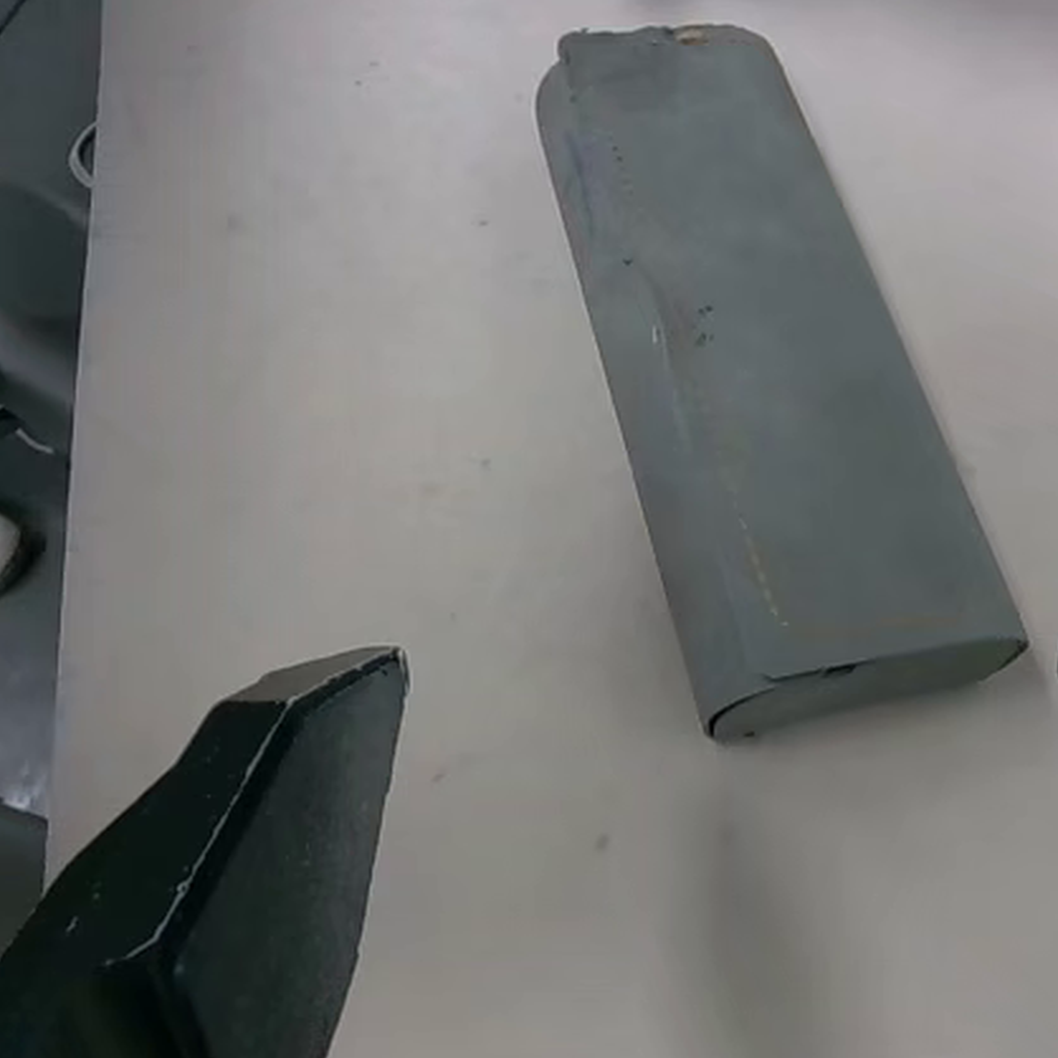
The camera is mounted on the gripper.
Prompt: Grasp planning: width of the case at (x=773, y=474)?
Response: About 55 mm.

